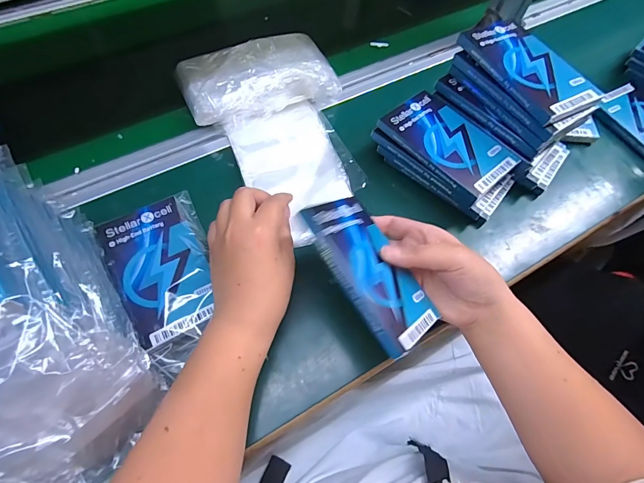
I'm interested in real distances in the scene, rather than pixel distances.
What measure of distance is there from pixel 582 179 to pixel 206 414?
1.584ft

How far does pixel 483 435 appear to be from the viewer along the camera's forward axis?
426 millimetres

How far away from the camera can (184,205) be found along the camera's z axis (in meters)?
0.37

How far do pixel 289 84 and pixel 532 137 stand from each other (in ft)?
0.88

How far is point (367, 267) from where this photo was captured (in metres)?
0.29

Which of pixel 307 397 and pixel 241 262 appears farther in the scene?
pixel 307 397

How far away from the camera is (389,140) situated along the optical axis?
0.40m

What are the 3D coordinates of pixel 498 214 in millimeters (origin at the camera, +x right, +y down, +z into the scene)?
(201, -31, 414)

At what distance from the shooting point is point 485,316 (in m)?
0.31

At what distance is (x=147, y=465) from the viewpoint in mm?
236

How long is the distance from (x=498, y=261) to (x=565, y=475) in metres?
0.19

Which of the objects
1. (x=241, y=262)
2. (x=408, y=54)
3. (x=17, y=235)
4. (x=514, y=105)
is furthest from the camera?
(x=408, y=54)

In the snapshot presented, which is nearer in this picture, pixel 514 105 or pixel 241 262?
pixel 241 262

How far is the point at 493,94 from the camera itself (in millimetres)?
373

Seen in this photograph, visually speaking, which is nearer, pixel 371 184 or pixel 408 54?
pixel 371 184

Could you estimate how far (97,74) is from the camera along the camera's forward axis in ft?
2.36

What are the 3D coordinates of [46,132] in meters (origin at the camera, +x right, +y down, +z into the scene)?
(-0.484, -0.192, 0.638)

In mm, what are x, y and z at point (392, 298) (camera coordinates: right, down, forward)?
(56, 46, 290)

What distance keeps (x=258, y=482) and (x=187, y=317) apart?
0.21m

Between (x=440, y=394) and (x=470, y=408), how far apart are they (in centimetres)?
3.7

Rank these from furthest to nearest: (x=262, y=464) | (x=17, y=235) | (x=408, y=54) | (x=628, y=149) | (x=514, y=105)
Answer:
(x=408, y=54), (x=628, y=149), (x=262, y=464), (x=514, y=105), (x=17, y=235)

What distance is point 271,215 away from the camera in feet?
0.97

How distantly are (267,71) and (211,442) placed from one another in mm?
375
